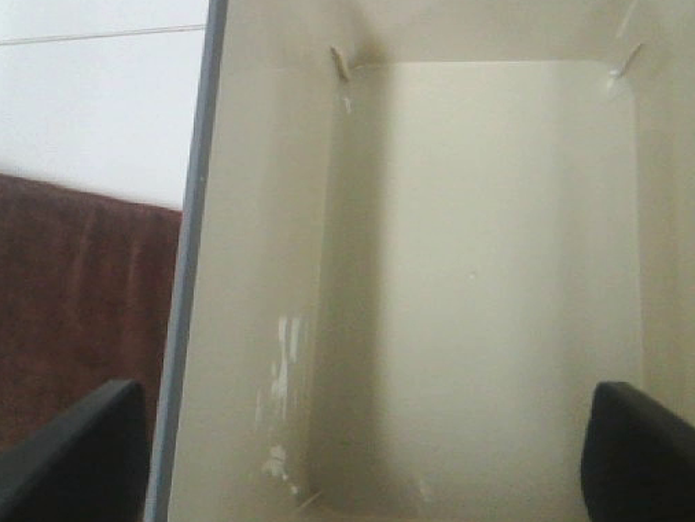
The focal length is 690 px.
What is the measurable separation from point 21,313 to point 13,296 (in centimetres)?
1.3

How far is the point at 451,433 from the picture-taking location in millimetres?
381

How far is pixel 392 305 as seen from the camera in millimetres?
400

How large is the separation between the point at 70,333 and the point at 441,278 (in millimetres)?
228

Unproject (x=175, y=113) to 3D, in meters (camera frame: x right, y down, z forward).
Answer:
(-0.113, -0.097, 0.456)

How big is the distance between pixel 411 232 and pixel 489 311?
0.06 m

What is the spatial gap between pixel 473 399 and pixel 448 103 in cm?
17.6

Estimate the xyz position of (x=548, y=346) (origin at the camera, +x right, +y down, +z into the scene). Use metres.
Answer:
(0.112, 0.048, 0.382)

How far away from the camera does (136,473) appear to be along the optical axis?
116 millimetres

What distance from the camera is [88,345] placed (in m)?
0.42

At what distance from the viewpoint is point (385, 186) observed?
0.41 meters

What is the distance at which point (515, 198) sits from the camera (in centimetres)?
39.9

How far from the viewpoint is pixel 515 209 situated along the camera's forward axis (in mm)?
398

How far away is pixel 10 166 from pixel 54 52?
85 mm

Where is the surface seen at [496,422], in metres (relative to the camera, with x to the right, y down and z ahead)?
(0.082, 0.089, 0.379)

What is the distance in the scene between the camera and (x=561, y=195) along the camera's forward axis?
39.5cm

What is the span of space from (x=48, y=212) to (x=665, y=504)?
0.43m

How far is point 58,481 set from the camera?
0.293ft
